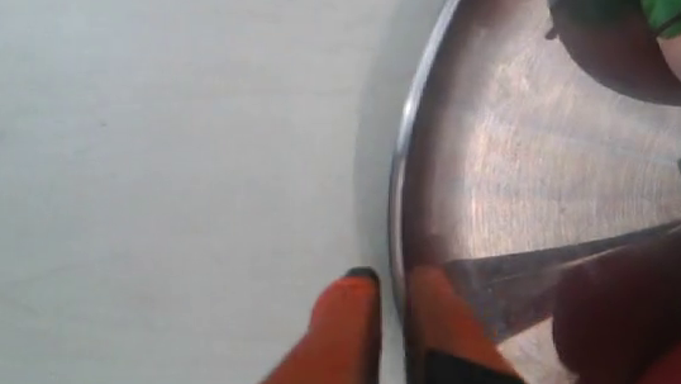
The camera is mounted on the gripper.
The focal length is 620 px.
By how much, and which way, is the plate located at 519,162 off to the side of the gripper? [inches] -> right by 1.4 inches
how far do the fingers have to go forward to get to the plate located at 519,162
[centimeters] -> 6.1 centimeters
